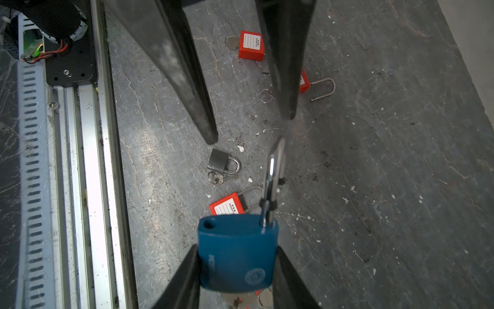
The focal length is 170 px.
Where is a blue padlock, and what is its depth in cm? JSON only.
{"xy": [237, 243], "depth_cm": 7.7}
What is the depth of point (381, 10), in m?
0.37
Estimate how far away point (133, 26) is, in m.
0.06
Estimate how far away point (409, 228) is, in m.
0.30
